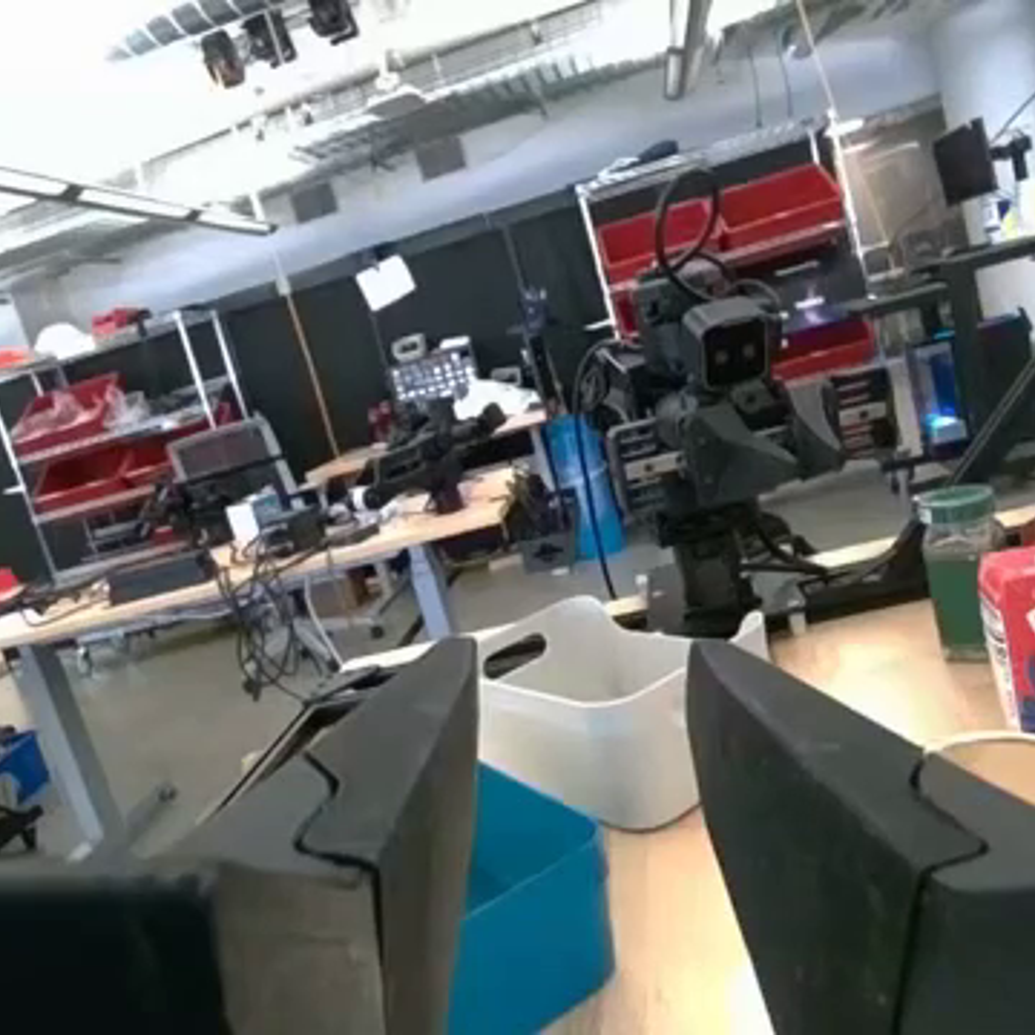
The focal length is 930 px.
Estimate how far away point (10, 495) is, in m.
4.919
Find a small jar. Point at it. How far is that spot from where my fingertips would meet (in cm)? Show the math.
Where the fingertips would meet: pixel (588, 689), depth ≈ 11.0 cm
Small jar: pixel (964, 536), depth ≈ 57.9 cm
Forward = object depth - fingertip depth = 57.9 - 11.0 = 46.9 cm
Right of the fingertips ≈ 27.8 cm
Down from the fingertips ≈ -1.3 cm
Total distance = sqrt(forward^2 + right^2 + down^2) = sqrt(46.9^2 + 27.8^2 + (-1.3)^2) = 54.5 cm
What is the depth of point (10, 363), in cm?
483.3
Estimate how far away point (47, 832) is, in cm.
302.8
